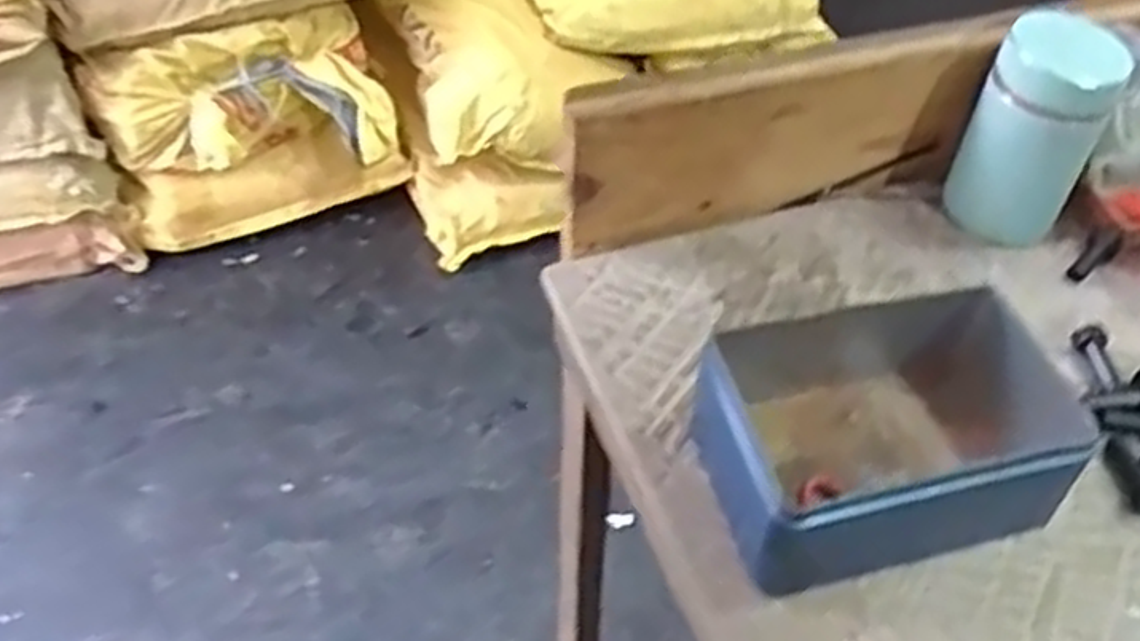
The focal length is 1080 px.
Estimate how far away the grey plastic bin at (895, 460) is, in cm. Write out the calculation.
Endpoints: (707, 475), (1068, 382)
True size ≈ 16.0 cm
Size in the image = √((1068 − 707)² + (475 − 382)²) = 373 px
Distance = focal length × true size / size in the image = 1080 × 16.0 / 373 = 46.3 cm
